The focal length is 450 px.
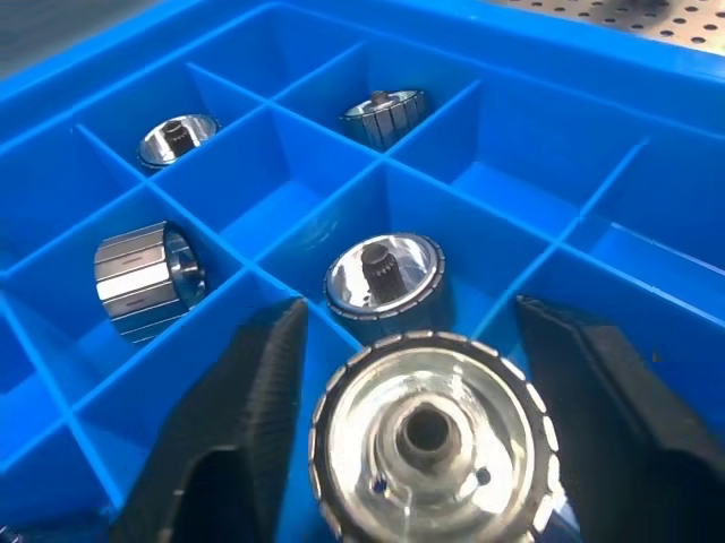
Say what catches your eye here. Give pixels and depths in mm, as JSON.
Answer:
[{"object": "roller", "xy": [431, 434], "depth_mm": 80}]

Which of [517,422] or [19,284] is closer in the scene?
[517,422]

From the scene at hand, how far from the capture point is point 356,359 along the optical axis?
90 mm

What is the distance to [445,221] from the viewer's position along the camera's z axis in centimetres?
13.2

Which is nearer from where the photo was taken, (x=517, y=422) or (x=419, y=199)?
(x=517, y=422)

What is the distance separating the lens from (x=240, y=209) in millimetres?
176

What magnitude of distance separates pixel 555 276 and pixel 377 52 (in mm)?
121

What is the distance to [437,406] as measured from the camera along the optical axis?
0.265 feet

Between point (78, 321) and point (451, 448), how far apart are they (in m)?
0.13

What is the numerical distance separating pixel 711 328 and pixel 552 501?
0.05 m

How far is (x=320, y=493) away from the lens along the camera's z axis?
80 millimetres

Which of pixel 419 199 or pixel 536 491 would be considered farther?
pixel 419 199

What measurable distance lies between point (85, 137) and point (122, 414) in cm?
12.1

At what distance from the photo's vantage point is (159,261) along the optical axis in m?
0.13

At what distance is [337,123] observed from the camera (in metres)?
0.19

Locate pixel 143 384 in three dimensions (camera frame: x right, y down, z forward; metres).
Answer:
(-0.053, 0.026, 0.109)

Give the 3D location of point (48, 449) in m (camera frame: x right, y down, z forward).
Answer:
(-0.069, 0.038, 0.099)

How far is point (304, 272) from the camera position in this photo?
0.438 feet
